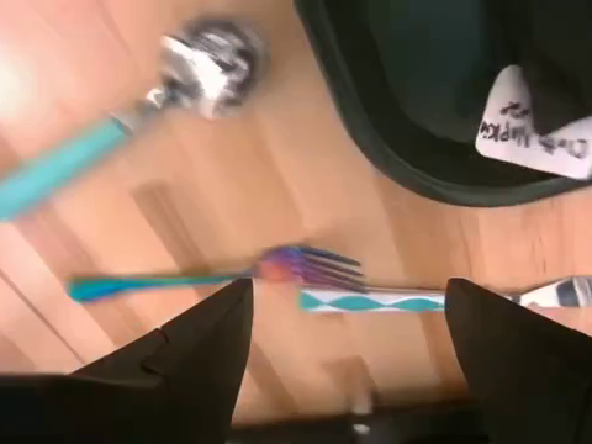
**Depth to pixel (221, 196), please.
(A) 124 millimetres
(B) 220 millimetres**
B

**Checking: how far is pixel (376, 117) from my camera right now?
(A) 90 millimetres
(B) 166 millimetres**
B

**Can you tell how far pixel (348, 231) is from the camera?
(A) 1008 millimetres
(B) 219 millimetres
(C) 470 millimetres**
B

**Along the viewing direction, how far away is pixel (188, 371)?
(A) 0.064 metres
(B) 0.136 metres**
A

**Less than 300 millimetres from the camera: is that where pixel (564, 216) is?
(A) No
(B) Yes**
B

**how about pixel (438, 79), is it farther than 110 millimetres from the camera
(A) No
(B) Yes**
B

